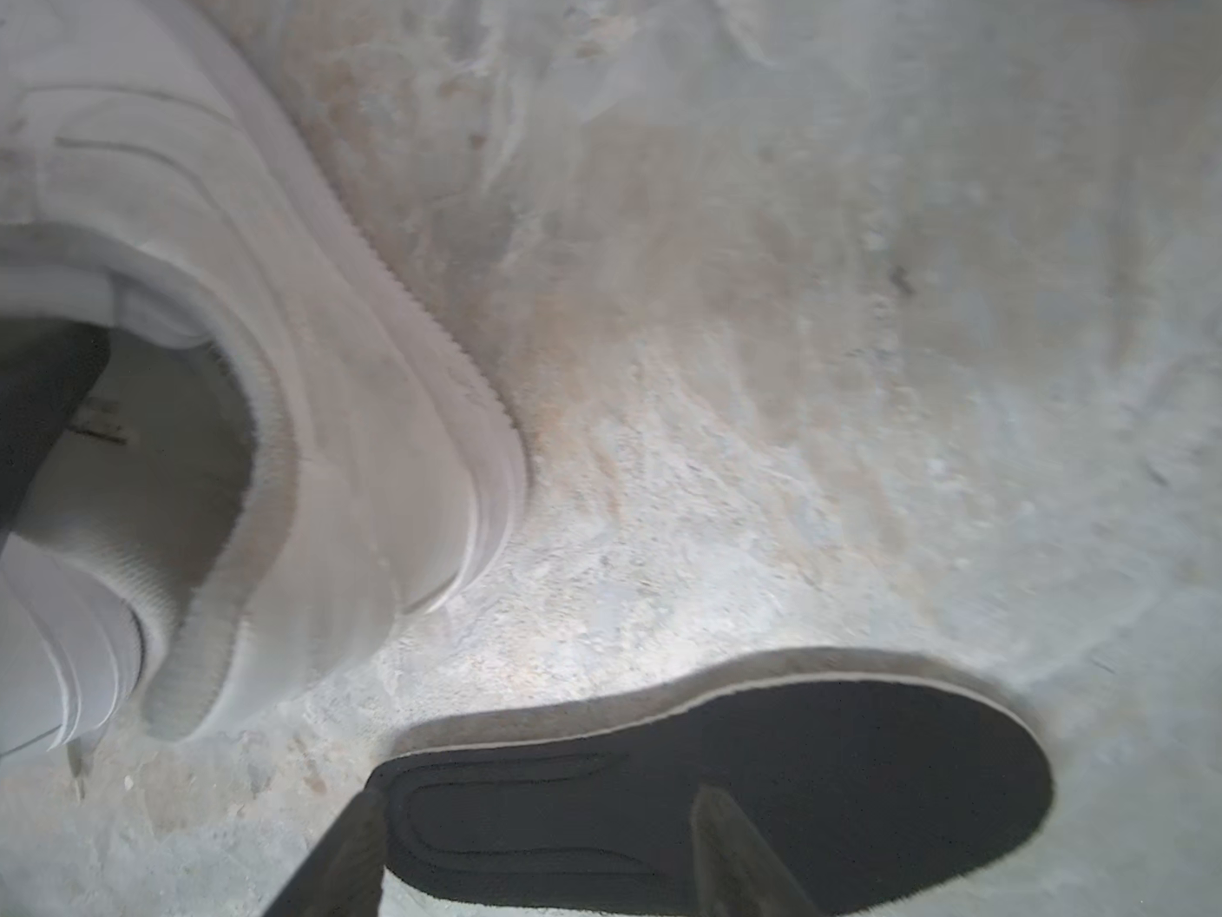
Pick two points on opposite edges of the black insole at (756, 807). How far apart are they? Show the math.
Actual span ≈ 23.8 cm
Edges: (403, 878), (1042, 751)
Span in the image = √((1042 − 403)² + (878 − 751)²) = 651 px
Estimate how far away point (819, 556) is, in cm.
17.9
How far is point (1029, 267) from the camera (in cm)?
14.7
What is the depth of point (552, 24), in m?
0.17
